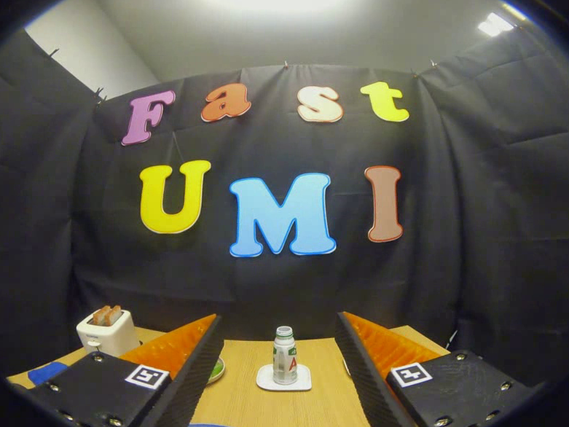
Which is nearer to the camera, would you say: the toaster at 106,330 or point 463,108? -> The toaster at 106,330
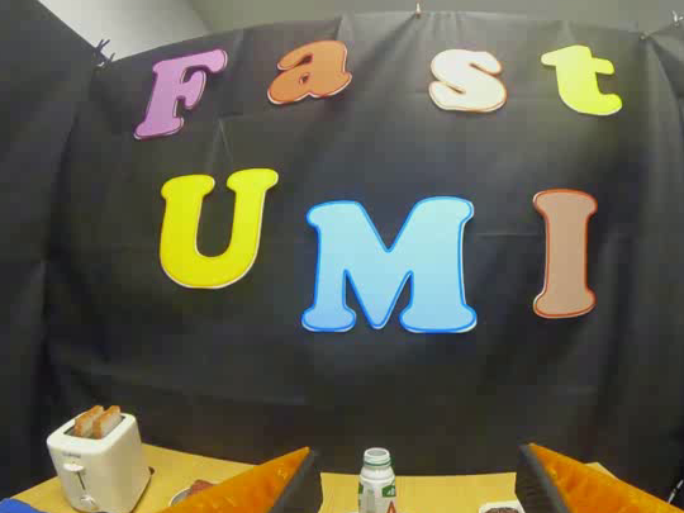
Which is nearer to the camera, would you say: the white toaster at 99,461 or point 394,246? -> The white toaster at 99,461
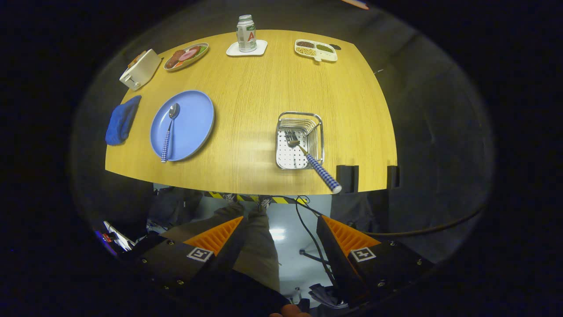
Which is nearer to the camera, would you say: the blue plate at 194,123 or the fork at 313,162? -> The fork
